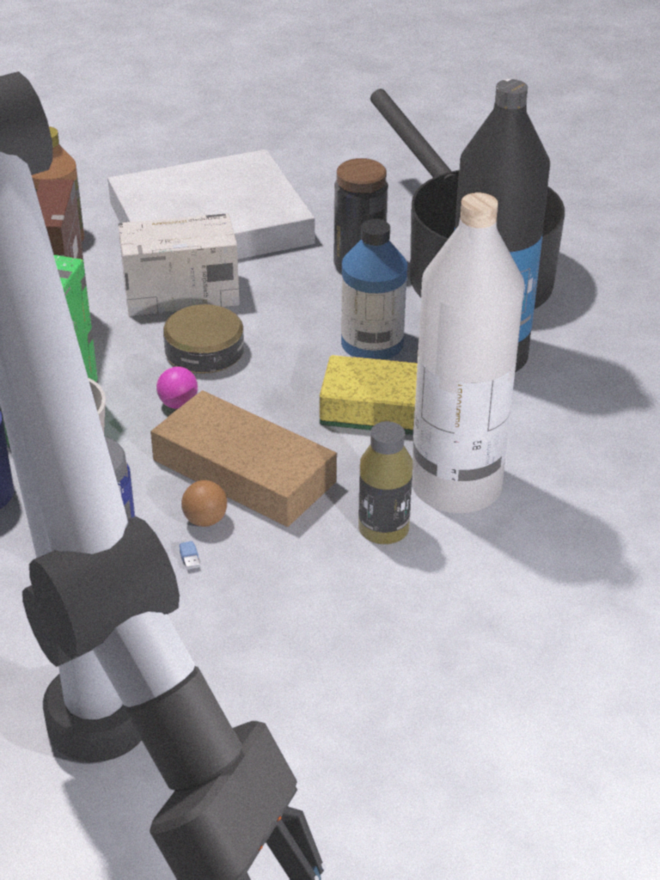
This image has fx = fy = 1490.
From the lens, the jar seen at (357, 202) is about 1.6 m away.
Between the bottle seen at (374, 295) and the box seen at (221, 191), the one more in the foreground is the bottle.
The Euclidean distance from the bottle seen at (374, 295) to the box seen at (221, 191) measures 0.3 m.
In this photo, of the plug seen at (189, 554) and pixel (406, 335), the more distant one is pixel (406, 335).
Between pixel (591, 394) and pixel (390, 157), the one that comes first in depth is pixel (591, 394).
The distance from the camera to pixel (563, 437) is 1.5 m.
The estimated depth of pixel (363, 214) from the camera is 1.6 m.
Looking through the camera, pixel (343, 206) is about 1.7 m away.
